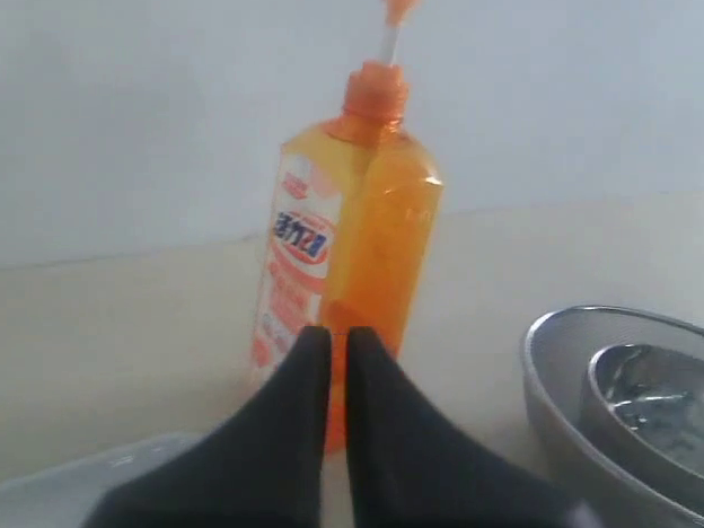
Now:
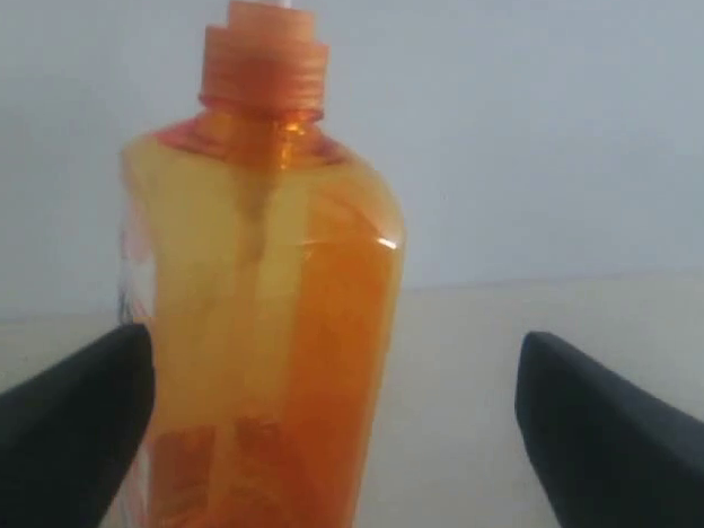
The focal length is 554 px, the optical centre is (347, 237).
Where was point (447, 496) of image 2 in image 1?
[435, 347]
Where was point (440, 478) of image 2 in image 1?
[429, 338]
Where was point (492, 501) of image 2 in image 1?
[463, 347]
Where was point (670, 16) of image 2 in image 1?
[570, 11]
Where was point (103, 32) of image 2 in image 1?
[171, 38]
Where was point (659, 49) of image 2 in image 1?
[562, 35]
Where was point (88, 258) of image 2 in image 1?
[154, 209]
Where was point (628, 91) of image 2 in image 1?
[541, 67]
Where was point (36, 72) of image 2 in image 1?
[123, 70]
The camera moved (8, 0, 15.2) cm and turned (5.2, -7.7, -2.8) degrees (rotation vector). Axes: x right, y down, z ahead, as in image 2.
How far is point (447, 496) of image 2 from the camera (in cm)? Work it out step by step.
In image 1: (435, 347)
Lens distortion: small
Without the rotation = (435, 347) rotated by (-5.2, 7.7, 2.8) degrees = (509, 411)
Shift in y = 411 - 496 = -85 px
Pixels from centre = 411 - 237 = 174 px
Depth = (focal length × move down - pixels from centre × move ahead) / shift = (554 × 0 - 174 × 15.2) / (-85) = (0 - 2644.8) / (-85) = -2644.8 / (-85) = 31.1 cm
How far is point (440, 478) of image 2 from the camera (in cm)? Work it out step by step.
In image 1: (429, 338)
Lens distortion: small
Without the rotation = (429, 338) rotated by (-5.2, 7.7, 2.8) degrees = (503, 401)
Shift in y = 401 - 478 = -77 px
Pixels from centre = 401 - 237 = 164 px
Depth = (focal length × move down - pixels from centre × move ahead) / shift = (554 × 0 - 164 × 15.2) / (-77) = (0 - 2492.8) / (-77) = -2492.8 / (-77) = 32.4 cm
